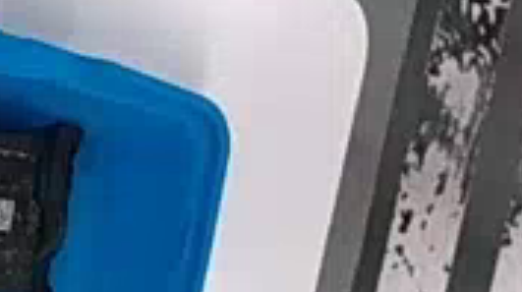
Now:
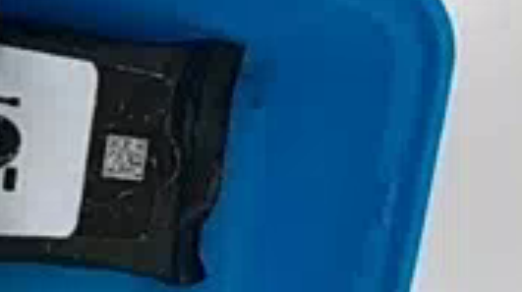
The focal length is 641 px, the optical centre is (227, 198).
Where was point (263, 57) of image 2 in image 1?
[94, 138]
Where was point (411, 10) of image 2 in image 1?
[202, 119]
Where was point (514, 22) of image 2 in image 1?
[281, 101]
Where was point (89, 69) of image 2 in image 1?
out of view
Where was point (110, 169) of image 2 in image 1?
out of view
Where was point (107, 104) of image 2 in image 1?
out of view
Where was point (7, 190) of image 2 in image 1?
out of view
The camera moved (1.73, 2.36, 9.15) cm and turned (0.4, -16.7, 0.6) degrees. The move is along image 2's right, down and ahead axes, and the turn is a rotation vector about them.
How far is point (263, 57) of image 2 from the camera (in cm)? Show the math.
Match in image 1: (94, 138)
Lens distortion: small
Corrected for the turn = (94, 138) rotated by (-0.4, 16.7, -0.6) degrees = (282, 144)
Parallax in y = 144 - 57 = 87 px
Pixels from centre = 144 - 198 = -54 px
Depth = (focal length * move down - pixels from centre * move ahead) / parallax = (641 * 2.36 - (-54) * 9.15) / 87 = (1512.76 - (-494.1)) / 87 = 2006.86 / 87 = 23.1 cm
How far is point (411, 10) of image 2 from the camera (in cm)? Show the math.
Match in image 1: (202, 119)
Lens distortion: small
Corrected for the turn = (202, 119) rotated by (-0.4, 16.7, -0.6) degrees = (391, 120)
Parallax in y = 120 - 10 = 110 px
Pixels from centre = 120 - 198 = -78 px
Depth = (focal length * move down - pixels from centre * move ahead) / parallax = (641 * 2.36 - (-78) * 9.15) / 110 = (1512.76 - (-713.7)) / 110 = 2226.46 / 110 = 20.2 cm
